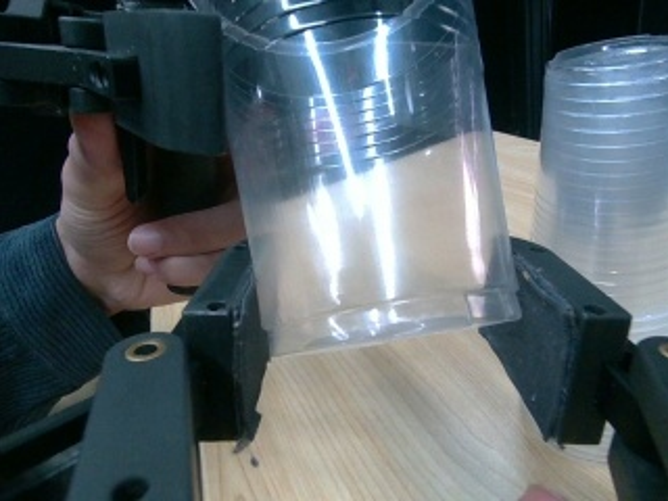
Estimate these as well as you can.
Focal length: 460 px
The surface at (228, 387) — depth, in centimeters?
7.2 cm or so.
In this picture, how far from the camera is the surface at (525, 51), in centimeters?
The depth is 133.8 cm.
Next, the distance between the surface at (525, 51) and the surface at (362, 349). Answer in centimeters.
~132.9 cm
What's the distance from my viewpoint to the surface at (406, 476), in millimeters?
Roughly 236 mm from the viewpoint.
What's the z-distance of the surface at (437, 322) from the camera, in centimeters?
About 7.3 cm.
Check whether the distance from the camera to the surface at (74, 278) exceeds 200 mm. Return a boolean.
True
